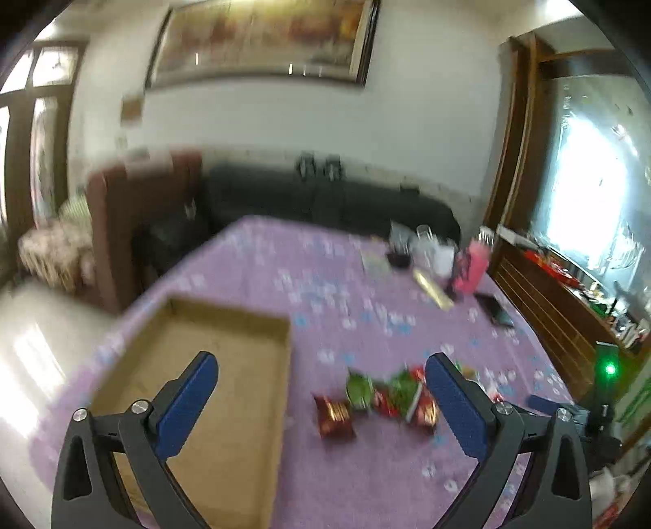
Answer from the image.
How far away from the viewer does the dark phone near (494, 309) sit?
About 54.1 centimeters.
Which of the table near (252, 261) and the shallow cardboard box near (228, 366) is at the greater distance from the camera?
Farther: the table
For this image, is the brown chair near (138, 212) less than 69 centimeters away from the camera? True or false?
false
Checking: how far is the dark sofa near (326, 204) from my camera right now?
It's about 152.7 centimeters away.
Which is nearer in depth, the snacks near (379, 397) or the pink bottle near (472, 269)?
That would be the snacks.
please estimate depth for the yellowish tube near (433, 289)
About 56.8 centimeters.
